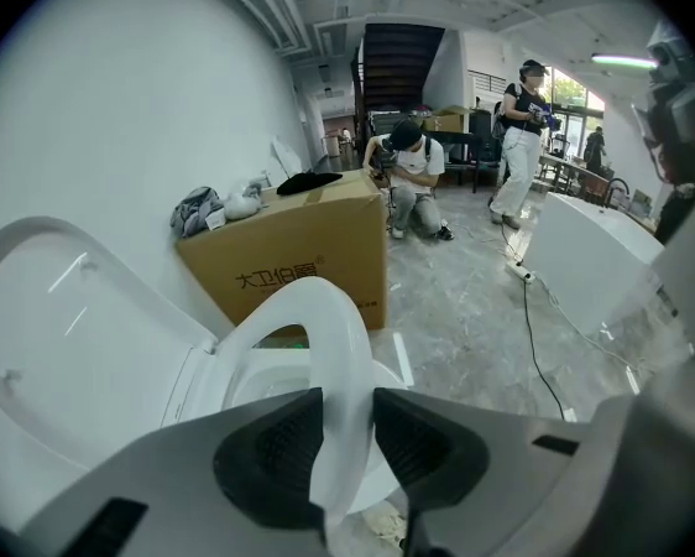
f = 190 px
Operator: What's the depth to the cardboard box at pixel column 297, row 255, in centimetres?
Robot: Approx. 66.3 centimetres
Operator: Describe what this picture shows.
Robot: A gripper holds the white seat of an open toilet in a large room, with a big cardboard box behind it and people in the background.
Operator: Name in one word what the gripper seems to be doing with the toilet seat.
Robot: Lifting
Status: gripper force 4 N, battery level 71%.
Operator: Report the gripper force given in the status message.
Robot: The gripper force is 4 N.
Operator: Please tell me the depth of the spot at column 421, row 191 as seen from the camera. [centimetres]
Robot: Approx. 148.6 centimetres
Operator: Who's closer to the camera, the spot at column 369, row 203 or the spot at column 507, row 228?
Robot: The spot at column 369, row 203
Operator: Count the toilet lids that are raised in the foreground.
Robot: One lid
Operator: If I'm looking through this camera, how far away is the spot at column 501, row 279, in centimetres?
Robot: Approx. 111.6 centimetres
